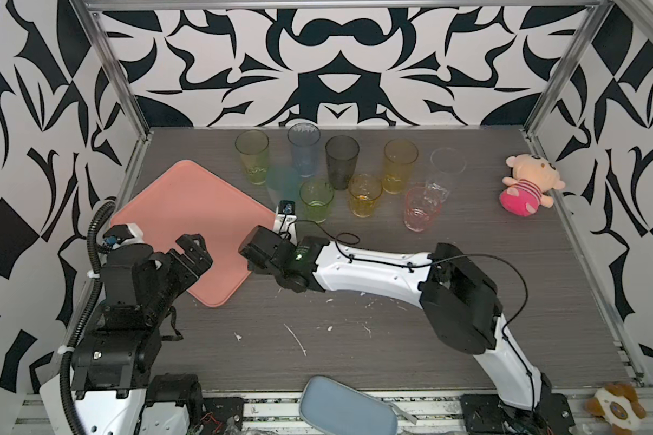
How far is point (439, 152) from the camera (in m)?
1.002
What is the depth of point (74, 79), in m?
0.953
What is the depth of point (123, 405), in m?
0.448
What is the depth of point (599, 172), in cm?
99.5
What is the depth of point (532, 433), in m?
0.656
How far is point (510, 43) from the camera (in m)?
1.077
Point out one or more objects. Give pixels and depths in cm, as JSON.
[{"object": "tall blue glass", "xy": [304, 137], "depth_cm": 106.6}, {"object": "tall dark grey glass", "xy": [342, 151], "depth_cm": 102.2}, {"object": "tall yellow-green glass", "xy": [252, 145], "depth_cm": 101.5}, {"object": "short yellow glass", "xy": [363, 189], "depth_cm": 104.9}, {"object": "tall clear glass", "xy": [446, 163], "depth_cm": 98.3}, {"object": "short pink glass", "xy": [423, 203], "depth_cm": 103.1}]
